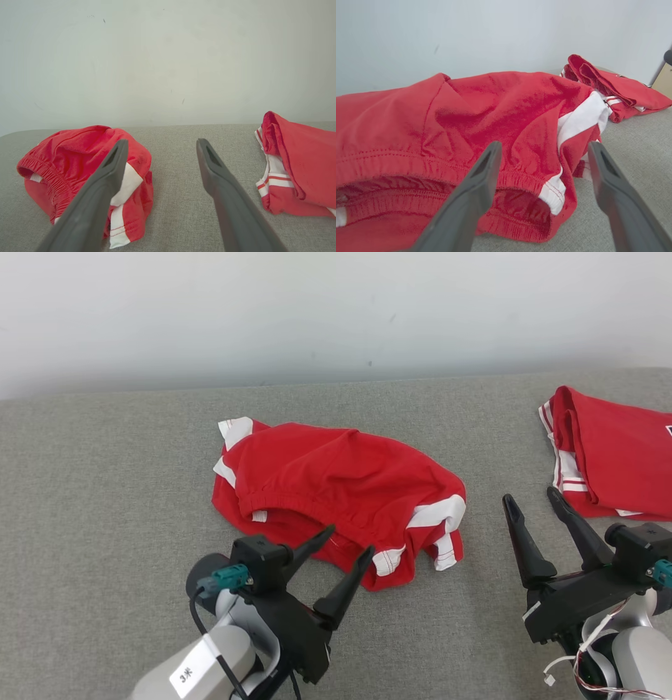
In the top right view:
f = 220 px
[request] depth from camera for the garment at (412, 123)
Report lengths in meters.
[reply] The depth is 0.149 m.
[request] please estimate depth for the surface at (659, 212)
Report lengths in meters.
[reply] Roughly 0.203 m from the viewpoint.
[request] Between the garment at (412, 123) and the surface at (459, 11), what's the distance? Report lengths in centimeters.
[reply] It's about 38.5 cm.
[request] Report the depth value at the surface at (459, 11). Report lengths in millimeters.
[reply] Close to 460 mm.
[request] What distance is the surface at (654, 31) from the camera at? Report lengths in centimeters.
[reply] Looks like 93.7 cm.
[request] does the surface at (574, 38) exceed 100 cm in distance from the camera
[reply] no
